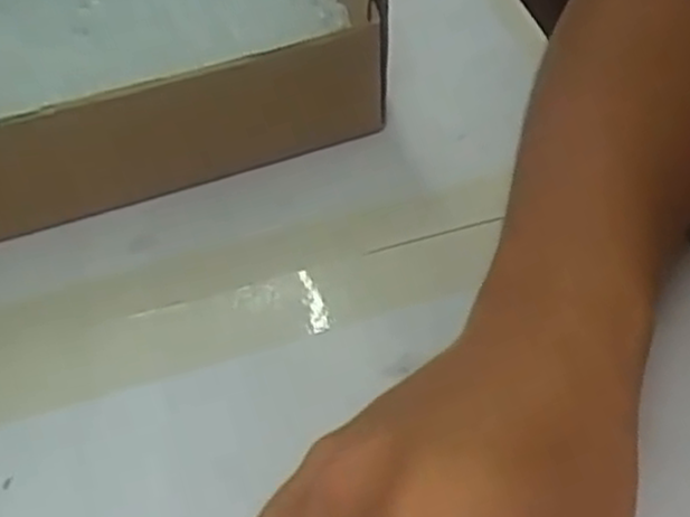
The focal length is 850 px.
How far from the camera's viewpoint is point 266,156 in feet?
1.235

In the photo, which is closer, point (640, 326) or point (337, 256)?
point (640, 326)

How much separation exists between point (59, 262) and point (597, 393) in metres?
0.226

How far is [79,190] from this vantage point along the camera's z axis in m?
0.355

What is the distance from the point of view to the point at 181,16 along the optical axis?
0.381 m

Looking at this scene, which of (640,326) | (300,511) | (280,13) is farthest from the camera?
(280,13)

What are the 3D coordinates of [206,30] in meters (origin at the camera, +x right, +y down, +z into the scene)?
(-0.058, -0.096, 0.371)

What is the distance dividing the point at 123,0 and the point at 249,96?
11.1 centimetres

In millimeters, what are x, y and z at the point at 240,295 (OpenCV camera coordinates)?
(-39, 14, 333)

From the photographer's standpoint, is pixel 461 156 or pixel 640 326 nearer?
pixel 640 326

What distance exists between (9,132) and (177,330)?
0.300 feet

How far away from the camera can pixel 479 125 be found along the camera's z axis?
15.05 inches

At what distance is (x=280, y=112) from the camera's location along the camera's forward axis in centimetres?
35.6

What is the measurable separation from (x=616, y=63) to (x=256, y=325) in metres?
0.170

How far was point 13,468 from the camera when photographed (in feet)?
0.974

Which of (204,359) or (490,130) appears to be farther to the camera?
(490,130)

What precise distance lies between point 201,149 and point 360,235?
0.075 metres

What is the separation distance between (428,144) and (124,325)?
15.0 cm

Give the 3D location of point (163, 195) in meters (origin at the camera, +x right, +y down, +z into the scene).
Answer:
(-0.076, -0.027, 0.373)

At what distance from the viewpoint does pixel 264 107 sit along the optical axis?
35.0 centimetres

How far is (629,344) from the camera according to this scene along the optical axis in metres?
0.235

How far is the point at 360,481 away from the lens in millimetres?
204

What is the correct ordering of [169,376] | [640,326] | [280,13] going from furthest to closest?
[280,13]
[169,376]
[640,326]
